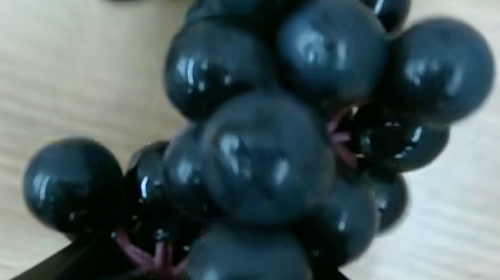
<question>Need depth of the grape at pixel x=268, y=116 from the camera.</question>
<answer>Depth: 8.5cm.</answer>
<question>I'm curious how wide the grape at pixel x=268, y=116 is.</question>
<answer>2.5cm, roughly.</answer>
